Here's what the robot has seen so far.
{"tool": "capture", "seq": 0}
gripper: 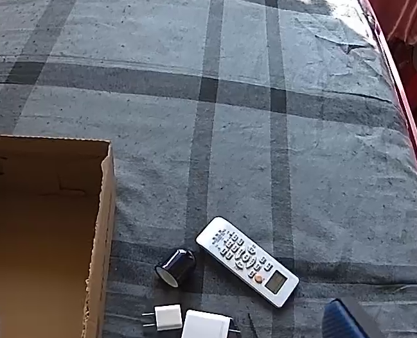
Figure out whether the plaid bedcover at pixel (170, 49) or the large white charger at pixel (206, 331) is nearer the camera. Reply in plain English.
The large white charger is in front.

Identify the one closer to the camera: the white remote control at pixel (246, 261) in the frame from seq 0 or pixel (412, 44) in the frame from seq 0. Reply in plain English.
The closer one is the white remote control at pixel (246, 261) in the frame from seq 0.

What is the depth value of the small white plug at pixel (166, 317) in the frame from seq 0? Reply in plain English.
Around 0.418 metres.

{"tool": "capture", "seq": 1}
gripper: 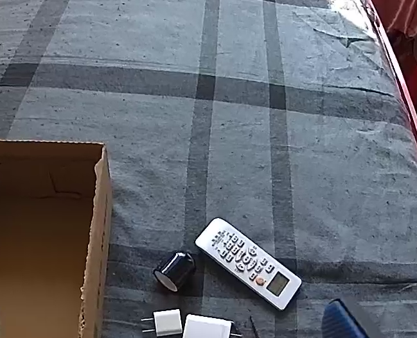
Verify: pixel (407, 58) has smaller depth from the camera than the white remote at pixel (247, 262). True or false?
false

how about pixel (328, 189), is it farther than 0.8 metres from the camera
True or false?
false

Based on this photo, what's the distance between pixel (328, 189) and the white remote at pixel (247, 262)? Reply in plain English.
That's roughly 0.171 metres.

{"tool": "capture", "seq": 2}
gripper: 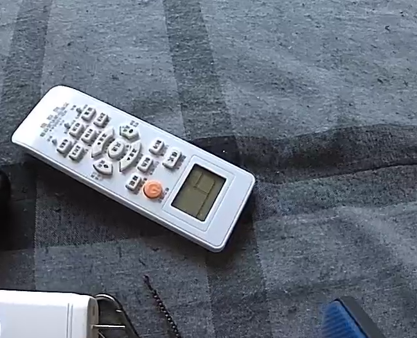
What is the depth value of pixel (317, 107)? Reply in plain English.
About 0.244 metres.

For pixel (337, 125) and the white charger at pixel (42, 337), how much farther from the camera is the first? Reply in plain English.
0.086 metres more distance.

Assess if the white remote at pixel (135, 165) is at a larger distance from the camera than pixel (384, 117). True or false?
false

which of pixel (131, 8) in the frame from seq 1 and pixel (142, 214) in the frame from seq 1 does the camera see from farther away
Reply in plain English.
The farther one is pixel (131, 8) in the frame from seq 1.

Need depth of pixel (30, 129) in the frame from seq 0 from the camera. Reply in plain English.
The camera is 0.543 metres from pixel (30, 129) in the frame from seq 0.

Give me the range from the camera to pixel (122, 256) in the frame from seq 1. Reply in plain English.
That's 0.458 metres.

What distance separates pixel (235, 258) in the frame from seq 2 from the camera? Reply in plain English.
0.195 metres or so.

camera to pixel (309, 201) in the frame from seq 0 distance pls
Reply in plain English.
0.546 metres or so.

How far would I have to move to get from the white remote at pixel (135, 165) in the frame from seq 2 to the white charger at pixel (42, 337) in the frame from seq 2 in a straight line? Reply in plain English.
I get 0.099 metres.

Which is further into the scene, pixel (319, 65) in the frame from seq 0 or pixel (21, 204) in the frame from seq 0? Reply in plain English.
Pixel (319, 65) in the frame from seq 0.

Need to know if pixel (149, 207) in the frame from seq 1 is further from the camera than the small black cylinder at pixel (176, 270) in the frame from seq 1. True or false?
true

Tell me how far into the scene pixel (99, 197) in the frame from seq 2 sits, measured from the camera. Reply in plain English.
It's about 0.206 metres away.

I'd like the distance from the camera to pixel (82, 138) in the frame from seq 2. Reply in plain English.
Depth: 0.205 metres.

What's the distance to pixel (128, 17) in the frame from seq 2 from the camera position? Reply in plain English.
Roughly 0.276 metres.

